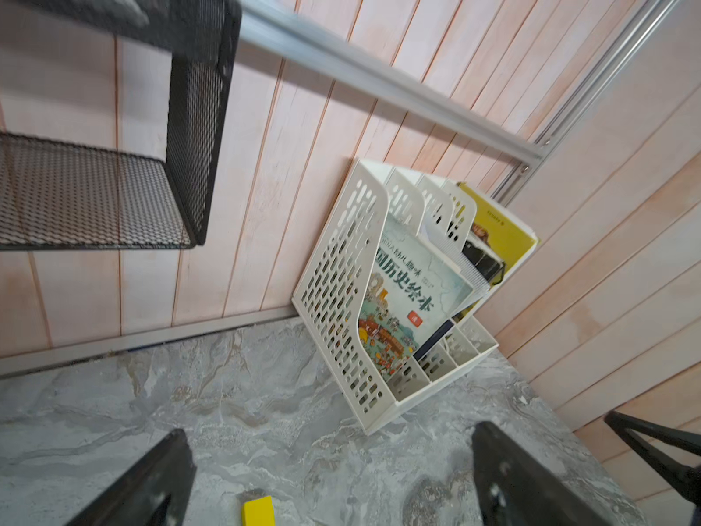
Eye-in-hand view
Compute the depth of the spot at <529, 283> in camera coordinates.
72.4 centimetres

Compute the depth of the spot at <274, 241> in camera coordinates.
44.7 centimetres

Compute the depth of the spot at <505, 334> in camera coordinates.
76.7 centimetres

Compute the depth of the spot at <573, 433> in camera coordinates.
67.5 centimetres

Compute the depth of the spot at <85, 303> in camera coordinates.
33.2 centimetres

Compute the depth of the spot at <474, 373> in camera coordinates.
63.0 centimetres

